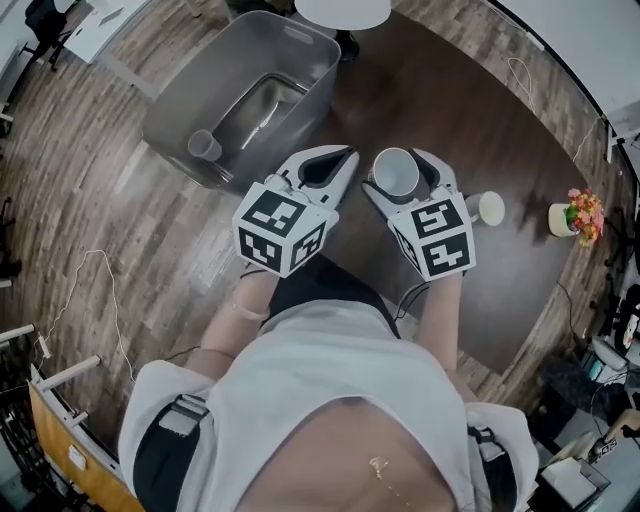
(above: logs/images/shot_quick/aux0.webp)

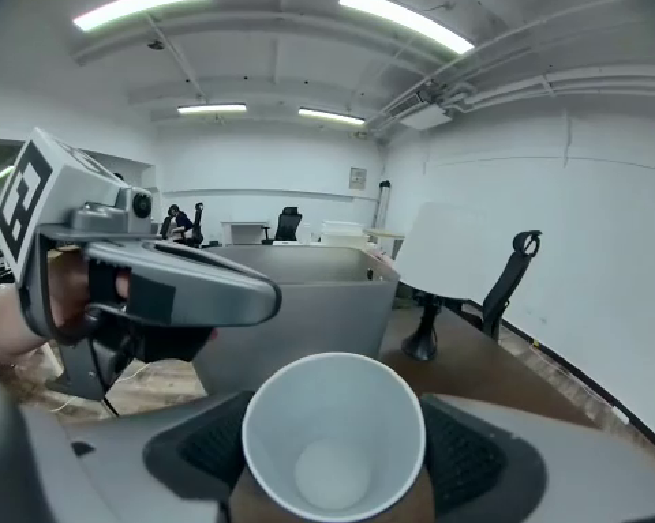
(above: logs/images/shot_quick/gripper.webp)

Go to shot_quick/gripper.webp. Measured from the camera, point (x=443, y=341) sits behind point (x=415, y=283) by 0.14 m.
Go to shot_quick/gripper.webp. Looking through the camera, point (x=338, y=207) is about 5.37 m away.
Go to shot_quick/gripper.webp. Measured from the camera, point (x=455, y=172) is 3.01 m away.
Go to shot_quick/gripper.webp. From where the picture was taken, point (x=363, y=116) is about 4.06 m away.
